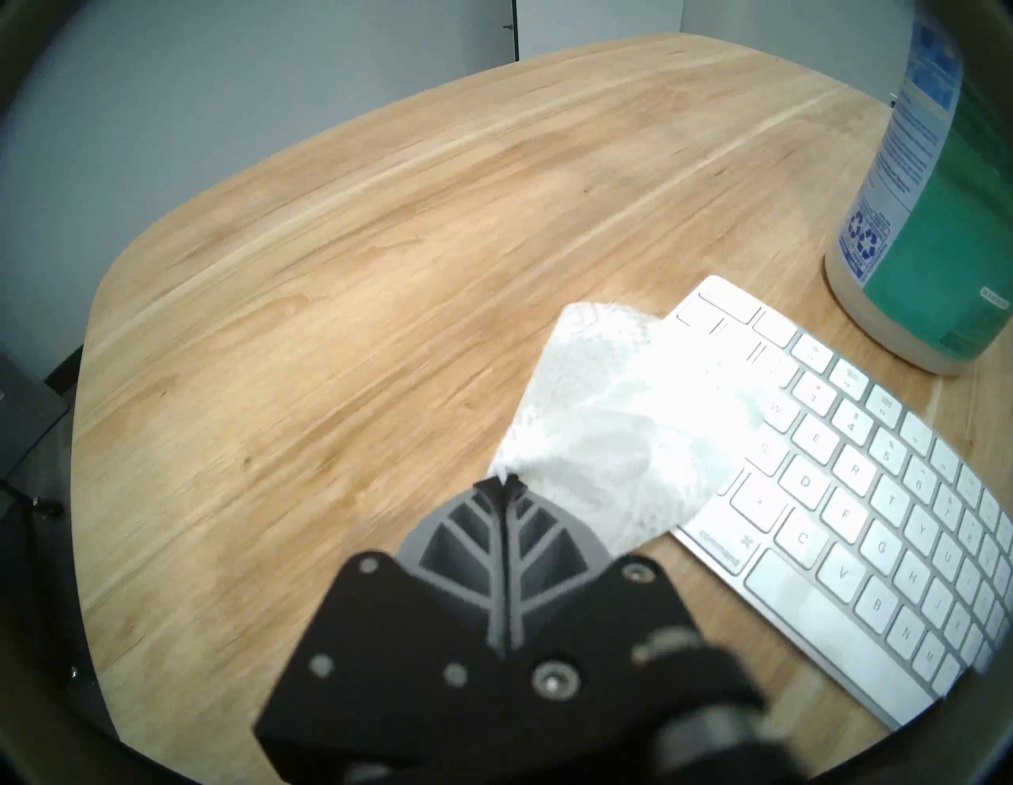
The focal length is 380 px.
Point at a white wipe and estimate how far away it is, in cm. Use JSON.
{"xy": [634, 421], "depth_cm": 13.8}
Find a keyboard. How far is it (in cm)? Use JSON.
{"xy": [852, 529], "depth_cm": 11.2}
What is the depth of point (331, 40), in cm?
112.3
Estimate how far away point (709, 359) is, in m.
0.155
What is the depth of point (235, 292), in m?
0.215
